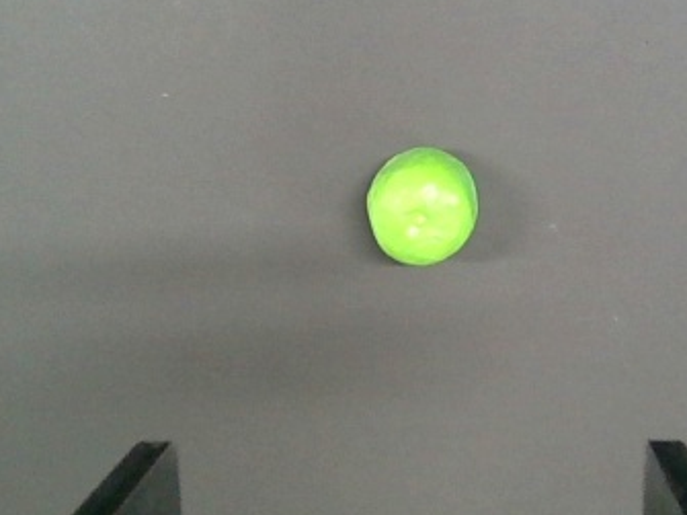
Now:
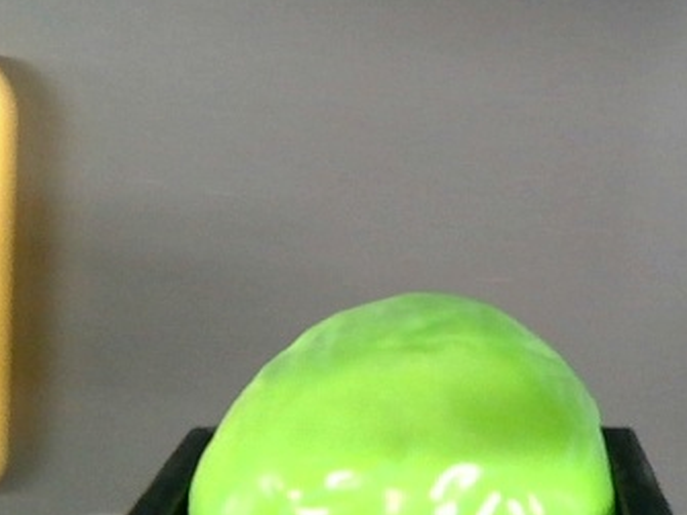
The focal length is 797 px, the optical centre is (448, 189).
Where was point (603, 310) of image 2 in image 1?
[257, 111]
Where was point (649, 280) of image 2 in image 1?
[288, 79]
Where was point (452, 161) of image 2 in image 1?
[104, 2]
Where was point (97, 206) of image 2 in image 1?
out of view
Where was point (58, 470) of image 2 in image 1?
out of view
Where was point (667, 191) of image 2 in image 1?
[287, 1]
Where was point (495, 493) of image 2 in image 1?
out of view
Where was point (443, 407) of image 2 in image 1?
out of view
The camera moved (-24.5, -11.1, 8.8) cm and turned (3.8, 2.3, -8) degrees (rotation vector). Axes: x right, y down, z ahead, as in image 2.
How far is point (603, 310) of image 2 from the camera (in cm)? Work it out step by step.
In image 1: (257, 111)
Lens distortion: small
Corrected for the turn = (257, 111) rotated by (-3.8, -2.3, 8) degrees = (233, 135)
Shift in x = 233 − 603 = -370 px
Pixels from centre = 233 − 448 = -215 px
Depth = (focal length × move right − pixels from centre × move ahead) ÷ shift = (797 × (-24.5) − (-215) × 8.8) ÷ (-370) = (-19526.5 − (-1892)) ÷ (-370) = -17634.5 ÷ (-370) = 47.7 cm
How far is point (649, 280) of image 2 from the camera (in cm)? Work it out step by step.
In image 1: (288, 79)
Lens distortion: small
Corrected for the turn = (288, 79) rotated by (-3.8, -2.3, 8) degrees = (269, 108)
Shift in x = 269 − 649 = -380 px
Pixels from centre = 269 − 448 = -179 px
Depth = (focal length × move right − pixels from centre × move ahead) ÷ shift = (797 × (-24.5) − (-179) × 8.8) ÷ (-380) = (-19526.5 − (-1575.2)) ÷ (-380) = -17951.3 ÷ (-380) = 47.2 cm
